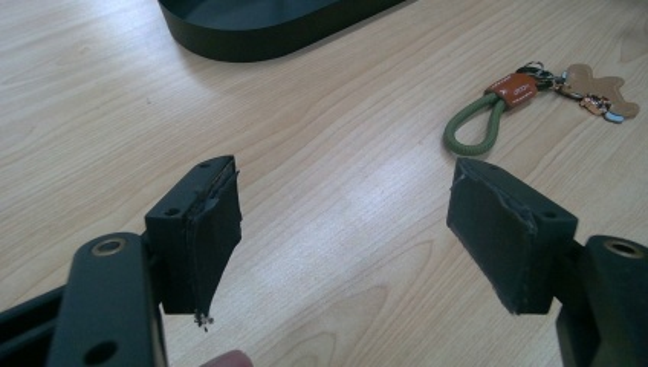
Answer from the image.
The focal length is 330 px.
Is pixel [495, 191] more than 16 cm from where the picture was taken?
no
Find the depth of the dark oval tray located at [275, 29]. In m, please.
0.255 m
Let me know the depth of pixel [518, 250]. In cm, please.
7.7 cm
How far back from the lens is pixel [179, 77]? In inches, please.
10.2 in
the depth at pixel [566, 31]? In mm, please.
302 mm
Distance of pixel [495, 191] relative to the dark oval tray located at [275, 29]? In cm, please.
22.4 cm
